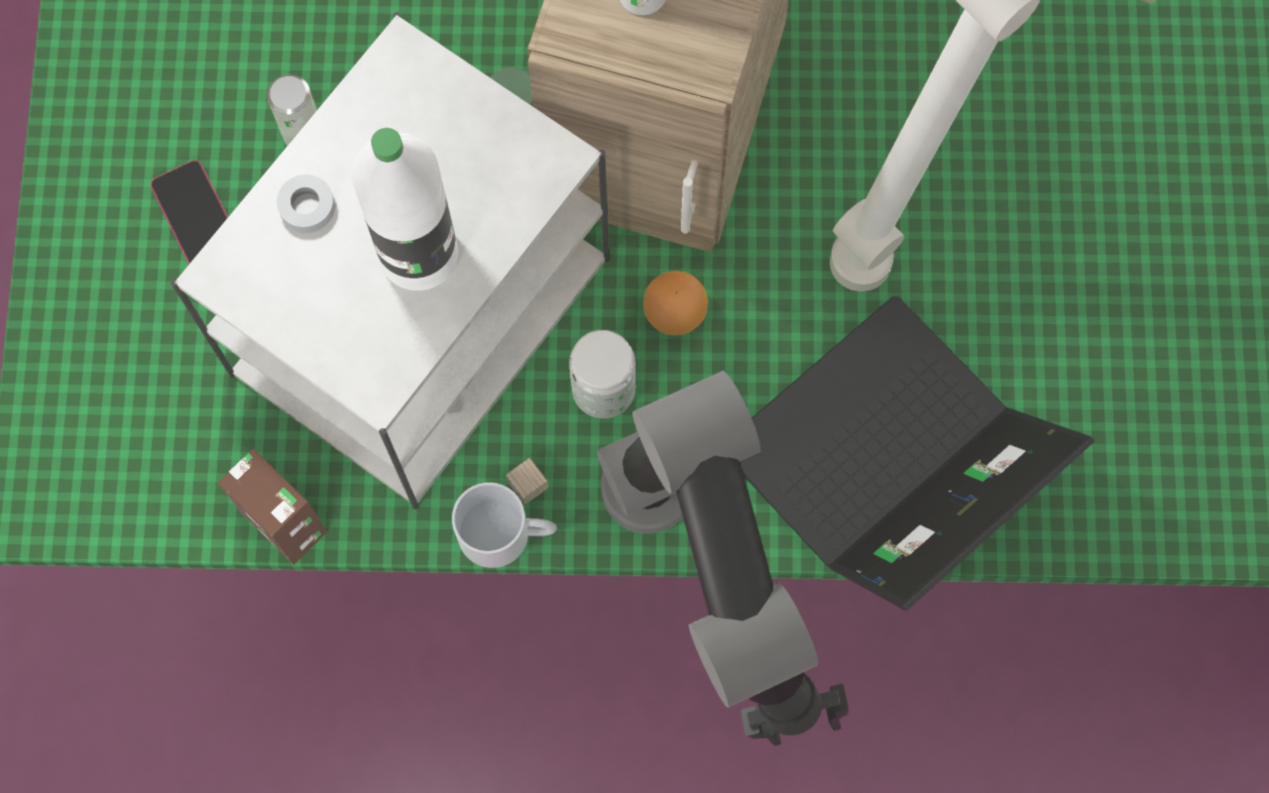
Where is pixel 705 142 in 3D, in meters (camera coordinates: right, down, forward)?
(0.080, -0.286, 2.402)

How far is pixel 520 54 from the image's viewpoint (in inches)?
110.76

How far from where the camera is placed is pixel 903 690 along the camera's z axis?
3.44 m

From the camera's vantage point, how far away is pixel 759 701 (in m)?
2.05

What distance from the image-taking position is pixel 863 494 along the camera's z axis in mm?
2630

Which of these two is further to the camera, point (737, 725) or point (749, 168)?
point (737, 725)

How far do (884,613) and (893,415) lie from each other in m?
0.89

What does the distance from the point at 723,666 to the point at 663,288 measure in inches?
30.59

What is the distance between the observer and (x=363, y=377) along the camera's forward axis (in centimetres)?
232.6

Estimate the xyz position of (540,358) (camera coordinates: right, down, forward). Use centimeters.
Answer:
(-11.8, -4.8, 269.5)

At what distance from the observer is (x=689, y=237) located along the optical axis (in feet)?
8.87

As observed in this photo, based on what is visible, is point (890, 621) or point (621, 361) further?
point (890, 621)

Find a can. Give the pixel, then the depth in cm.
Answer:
[290, 105], 264.8 cm

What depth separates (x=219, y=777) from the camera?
341.0cm

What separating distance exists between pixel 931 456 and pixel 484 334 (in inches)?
22.76

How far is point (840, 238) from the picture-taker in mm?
2627

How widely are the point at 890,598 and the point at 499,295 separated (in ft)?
1.90
